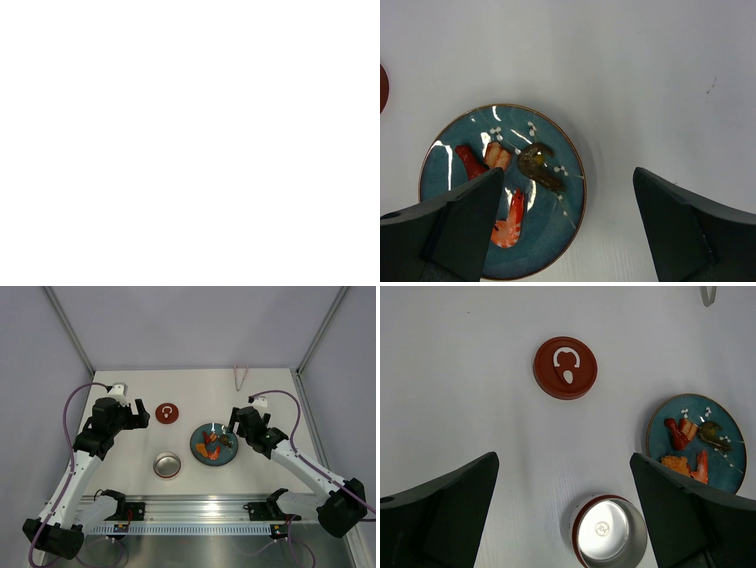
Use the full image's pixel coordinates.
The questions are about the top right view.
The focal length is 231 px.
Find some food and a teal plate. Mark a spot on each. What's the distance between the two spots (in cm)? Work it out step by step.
Food: at (537, 167), depth ≈ 28.8 cm
Teal plate: at (550, 217), depth ≈ 28.6 cm
Gap in the image plane ≈ 6.4 cm
Depth gap = 28.8 - 28.6 = 0.2 cm
Total distance = sqrt(gap in the image plane^2 + depth gap^2) = sqrt(6.4^2 + 0.2^2) = 6.4 cm
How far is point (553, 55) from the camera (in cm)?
31.3
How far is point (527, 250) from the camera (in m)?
0.28
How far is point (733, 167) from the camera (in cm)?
27.7
